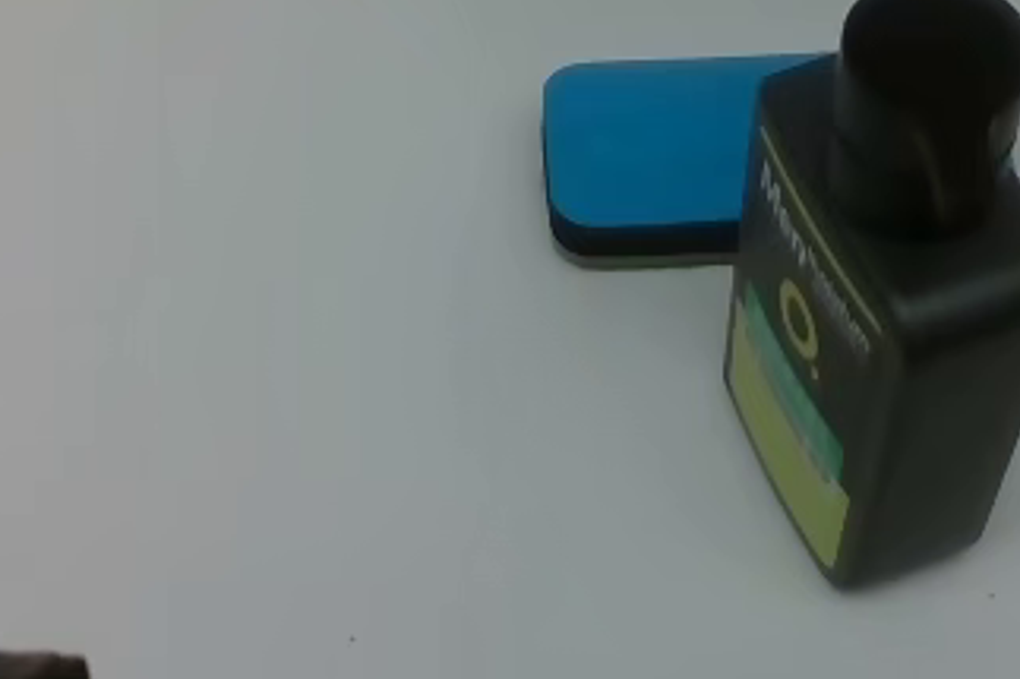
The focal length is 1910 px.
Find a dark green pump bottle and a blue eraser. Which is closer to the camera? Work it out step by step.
Dark green pump bottle: pixel (904, 276), depth ≈ 32.4 cm
Blue eraser: pixel (645, 134), depth ≈ 44.7 cm
Comparison: 32.4 < 44.7
Closer to the camera: dark green pump bottle
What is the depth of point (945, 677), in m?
0.392
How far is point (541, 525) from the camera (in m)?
0.406
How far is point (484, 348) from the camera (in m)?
0.431
